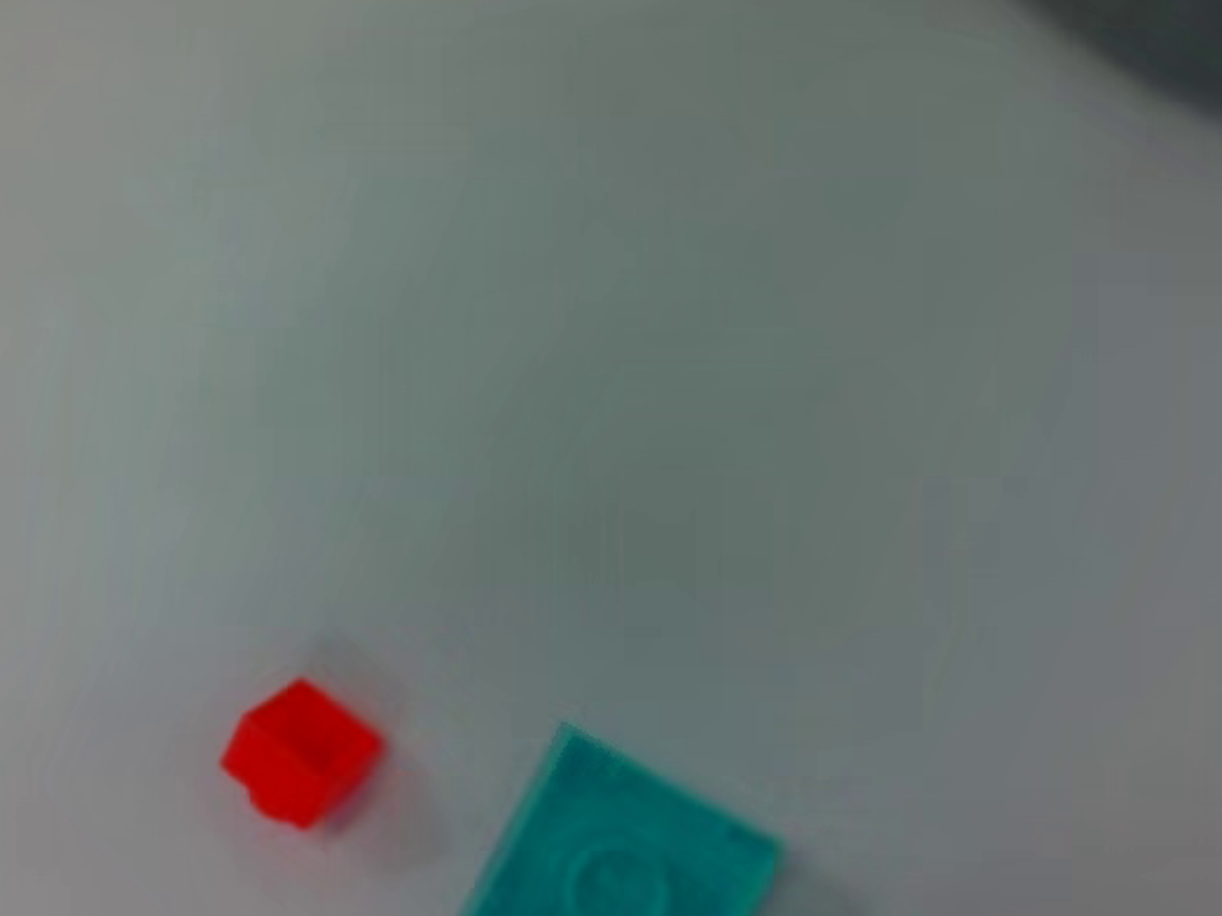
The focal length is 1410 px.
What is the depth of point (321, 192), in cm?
23.4
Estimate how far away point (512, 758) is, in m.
0.202
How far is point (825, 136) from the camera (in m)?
0.230
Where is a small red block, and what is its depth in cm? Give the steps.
Pixel: (300, 753)
Edges: (252, 798), (345, 706)
Apparent size = sqrt((345 - 252)**2 + (798 - 706)**2) = 131 px
Actual size ~ 1.8 cm
Distance from the camera = focal length * actual size / apparent size = 1410 * 1.8 / 131 = 19.4 cm
